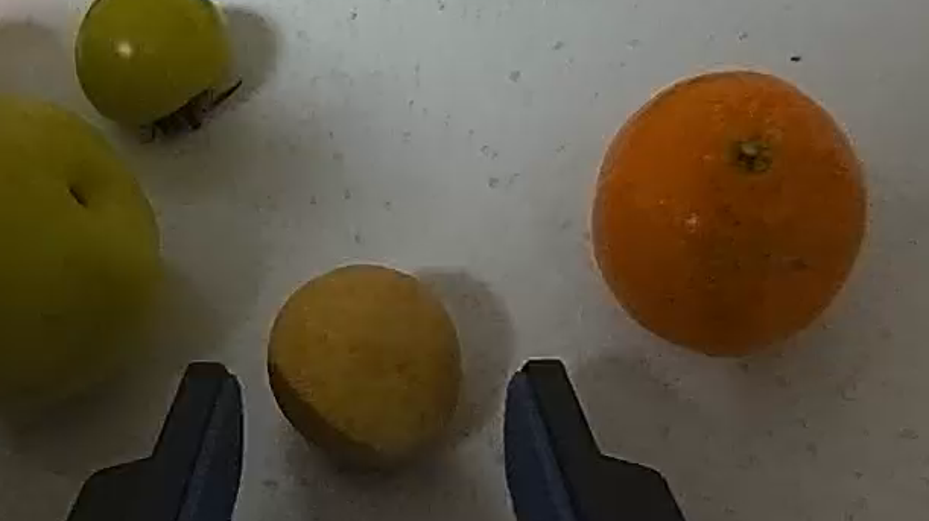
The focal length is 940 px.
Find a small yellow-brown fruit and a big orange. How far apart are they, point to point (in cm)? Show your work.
Small yellow-brown fruit: at (364, 363), depth ≈ 12.6 cm
Big orange: at (729, 211), depth ≈ 12.0 cm
Gap in the image plane ≈ 5.3 cm
Depth gap = 12.6 − 12.0 = 0.6 cm
Distance = √(gap in the image plane² + depth gap²) = √(5.3² + 0.6²) = 5.3 cm
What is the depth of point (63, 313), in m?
0.124
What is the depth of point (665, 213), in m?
0.125
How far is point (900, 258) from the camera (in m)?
0.145
